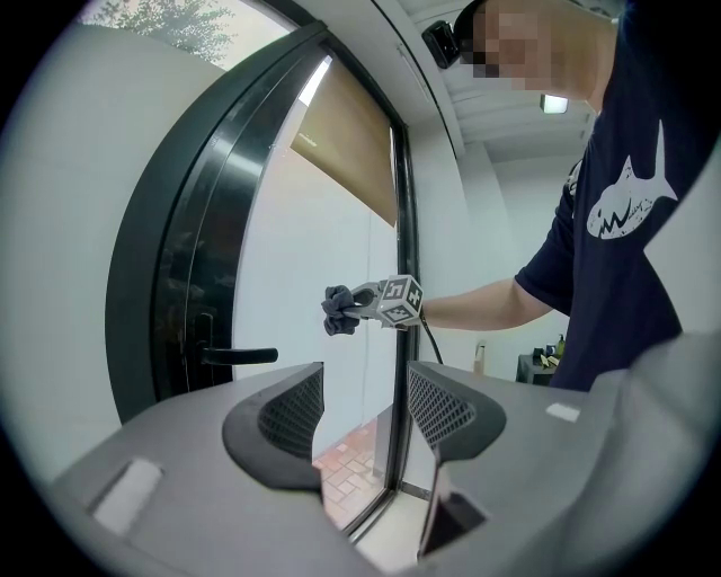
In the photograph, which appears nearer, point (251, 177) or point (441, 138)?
point (251, 177)

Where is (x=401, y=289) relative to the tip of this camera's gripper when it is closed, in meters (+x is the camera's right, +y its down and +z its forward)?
(0.071, -0.048, 0.220)

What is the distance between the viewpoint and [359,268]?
1.878 feet

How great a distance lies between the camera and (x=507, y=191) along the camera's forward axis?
1077mm

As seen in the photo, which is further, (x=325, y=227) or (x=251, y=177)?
(x=325, y=227)

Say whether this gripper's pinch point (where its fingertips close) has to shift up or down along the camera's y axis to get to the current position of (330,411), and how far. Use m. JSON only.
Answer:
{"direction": "down", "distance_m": 0.305}

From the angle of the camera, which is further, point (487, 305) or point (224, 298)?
point (487, 305)

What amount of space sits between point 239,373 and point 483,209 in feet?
5.498

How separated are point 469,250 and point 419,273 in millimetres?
283

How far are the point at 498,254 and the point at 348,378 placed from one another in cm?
130.4

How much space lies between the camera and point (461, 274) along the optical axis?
0.782 m

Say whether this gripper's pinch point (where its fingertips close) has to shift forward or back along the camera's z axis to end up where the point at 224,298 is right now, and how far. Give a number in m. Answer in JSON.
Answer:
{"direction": "forward", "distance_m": 0.128}

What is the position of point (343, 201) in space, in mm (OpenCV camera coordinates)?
(-61, -278, 516)

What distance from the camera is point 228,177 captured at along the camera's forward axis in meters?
0.218

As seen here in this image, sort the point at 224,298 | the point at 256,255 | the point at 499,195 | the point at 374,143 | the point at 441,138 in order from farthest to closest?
the point at 499,195, the point at 441,138, the point at 374,143, the point at 256,255, the point at 224,298

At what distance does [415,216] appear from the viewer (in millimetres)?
901

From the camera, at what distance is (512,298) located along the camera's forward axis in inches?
10.97

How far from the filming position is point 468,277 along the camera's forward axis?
0.764 m

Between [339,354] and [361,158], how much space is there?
2.355 feet

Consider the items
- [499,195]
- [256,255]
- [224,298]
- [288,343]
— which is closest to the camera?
[224,298]

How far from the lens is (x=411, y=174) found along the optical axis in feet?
3.065

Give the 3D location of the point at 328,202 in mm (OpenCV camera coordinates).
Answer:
(-98, -248, 465)

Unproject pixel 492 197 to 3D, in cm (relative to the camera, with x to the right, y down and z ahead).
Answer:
(106.7, -72.4, 109.1)

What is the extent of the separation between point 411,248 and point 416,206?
0.904ft

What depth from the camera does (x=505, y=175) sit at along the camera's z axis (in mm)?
1085

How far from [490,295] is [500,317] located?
51 mm

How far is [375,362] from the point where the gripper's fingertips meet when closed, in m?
0.566
